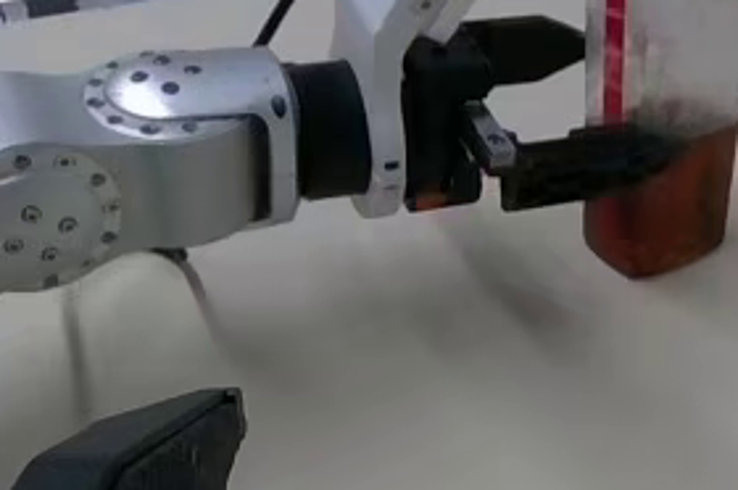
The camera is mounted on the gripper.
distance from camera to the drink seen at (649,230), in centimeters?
41.0 centimetres
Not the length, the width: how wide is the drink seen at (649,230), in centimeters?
6.1 centimetres
